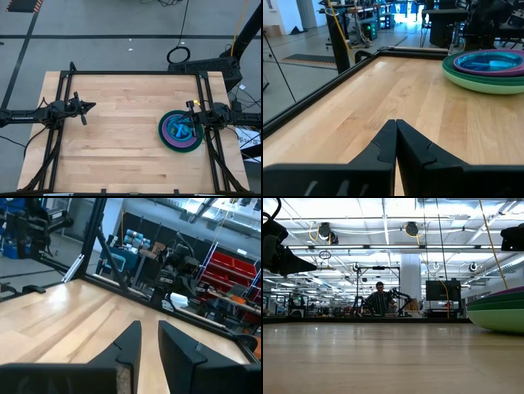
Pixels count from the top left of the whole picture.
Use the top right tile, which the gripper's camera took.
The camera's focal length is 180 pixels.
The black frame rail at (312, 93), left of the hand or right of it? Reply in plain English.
Relative to the end effector, the black frame rail at (312, 93) falls on the left.
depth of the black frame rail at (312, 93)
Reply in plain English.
From the viewpoint of this photo, the black frame rail at (312, 93) is 45.3 cm away.
